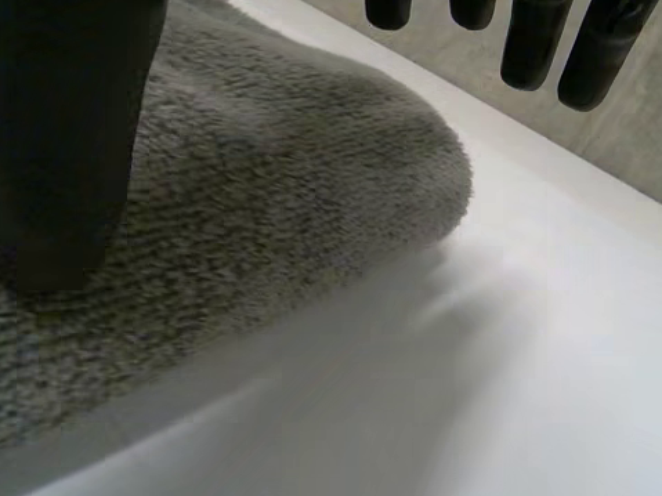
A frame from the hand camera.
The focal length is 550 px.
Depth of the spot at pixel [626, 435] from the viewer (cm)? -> around 21.0 cm
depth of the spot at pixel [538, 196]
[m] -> around 0.413 m
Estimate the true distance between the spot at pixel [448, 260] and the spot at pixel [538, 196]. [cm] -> around 17.3 cm
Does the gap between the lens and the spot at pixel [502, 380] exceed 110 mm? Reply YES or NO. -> YES
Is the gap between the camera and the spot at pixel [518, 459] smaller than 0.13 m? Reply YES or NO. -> NO
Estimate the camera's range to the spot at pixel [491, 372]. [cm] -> around 21.6 cm
